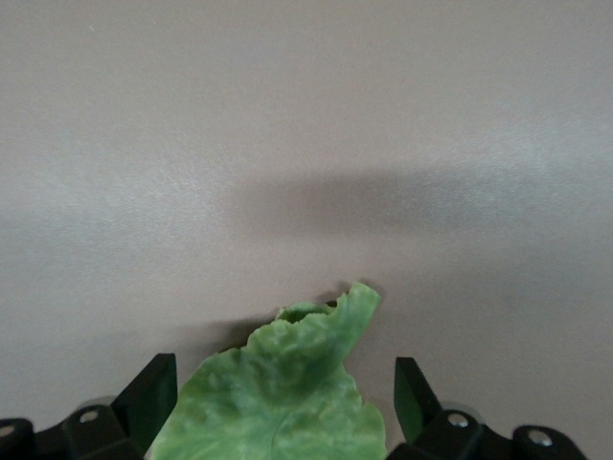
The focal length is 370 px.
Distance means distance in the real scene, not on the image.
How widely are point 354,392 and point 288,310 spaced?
54 millimetres

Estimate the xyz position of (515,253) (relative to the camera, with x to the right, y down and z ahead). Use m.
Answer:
(0.111, 0.010, 0.198)

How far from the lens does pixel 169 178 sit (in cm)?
18.4

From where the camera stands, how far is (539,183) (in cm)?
19.7

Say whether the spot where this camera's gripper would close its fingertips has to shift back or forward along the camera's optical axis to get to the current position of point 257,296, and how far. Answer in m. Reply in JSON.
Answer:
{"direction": "forward", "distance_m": 0.027}

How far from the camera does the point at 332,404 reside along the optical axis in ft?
0.614

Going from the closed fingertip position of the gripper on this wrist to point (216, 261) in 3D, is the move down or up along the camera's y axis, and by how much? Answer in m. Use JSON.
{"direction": "up", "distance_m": 0.049}

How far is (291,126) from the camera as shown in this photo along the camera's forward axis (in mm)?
186

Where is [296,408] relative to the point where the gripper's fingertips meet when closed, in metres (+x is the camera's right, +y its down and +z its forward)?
(0.004, 0.026, 0.022)

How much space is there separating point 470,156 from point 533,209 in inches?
1.78

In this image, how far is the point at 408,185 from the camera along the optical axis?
0.192 metres

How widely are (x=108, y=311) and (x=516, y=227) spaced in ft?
0.712

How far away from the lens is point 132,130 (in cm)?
18.2

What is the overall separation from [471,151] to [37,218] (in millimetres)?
222

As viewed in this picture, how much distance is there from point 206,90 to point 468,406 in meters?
0.217

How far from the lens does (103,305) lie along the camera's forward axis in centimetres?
18.6

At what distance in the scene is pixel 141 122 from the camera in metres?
0.181

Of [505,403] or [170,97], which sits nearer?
[170,97]

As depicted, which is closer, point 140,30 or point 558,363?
point 140,30

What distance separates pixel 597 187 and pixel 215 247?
0.676ft

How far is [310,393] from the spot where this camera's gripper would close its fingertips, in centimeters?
2.9

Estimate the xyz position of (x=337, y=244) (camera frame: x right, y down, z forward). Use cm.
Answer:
(1.4, 0.6, 19.2)

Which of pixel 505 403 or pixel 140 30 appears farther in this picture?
pixel 505 403

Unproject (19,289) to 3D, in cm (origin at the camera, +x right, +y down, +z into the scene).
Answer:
(-14.4, 2.8, 18.3)

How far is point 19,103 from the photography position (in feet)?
0.582
